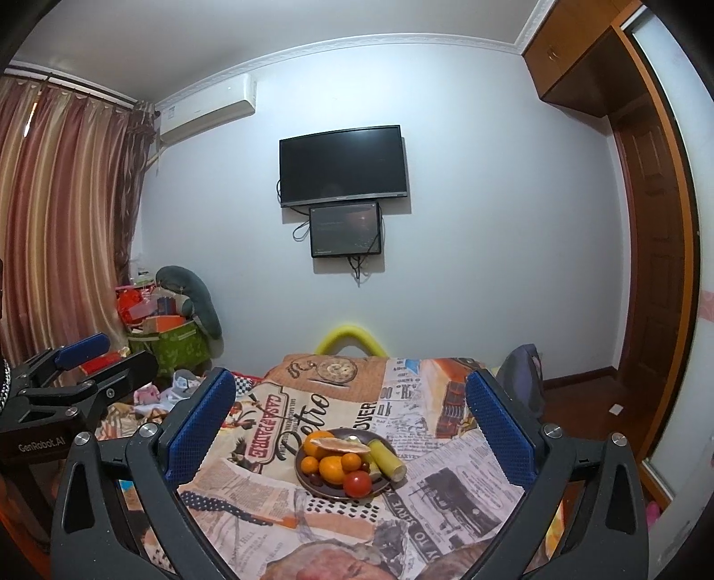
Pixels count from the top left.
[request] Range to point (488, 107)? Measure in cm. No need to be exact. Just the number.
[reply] 129
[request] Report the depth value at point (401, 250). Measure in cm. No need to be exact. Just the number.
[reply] 152
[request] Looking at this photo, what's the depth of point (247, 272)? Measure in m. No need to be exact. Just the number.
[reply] 1.68
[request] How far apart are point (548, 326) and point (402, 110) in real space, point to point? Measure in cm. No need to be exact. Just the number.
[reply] 165
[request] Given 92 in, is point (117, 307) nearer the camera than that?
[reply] yep
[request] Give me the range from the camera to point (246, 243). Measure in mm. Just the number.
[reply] 1653
